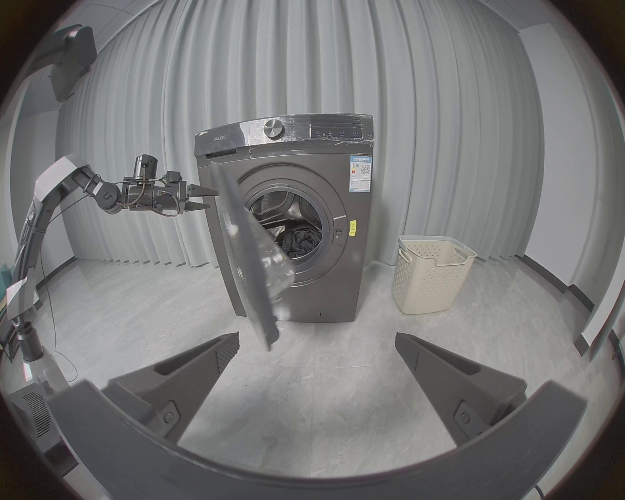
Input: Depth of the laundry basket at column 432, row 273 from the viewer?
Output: Around 657 mm.
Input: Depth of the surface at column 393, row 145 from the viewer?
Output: Around 897 mm.
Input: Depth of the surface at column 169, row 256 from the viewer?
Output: Around 1260 mm.
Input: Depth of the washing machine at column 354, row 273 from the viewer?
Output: Around 633 mm.
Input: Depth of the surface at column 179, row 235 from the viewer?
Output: Around 1100 mm.
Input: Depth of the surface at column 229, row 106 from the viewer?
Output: Around 792 mm.
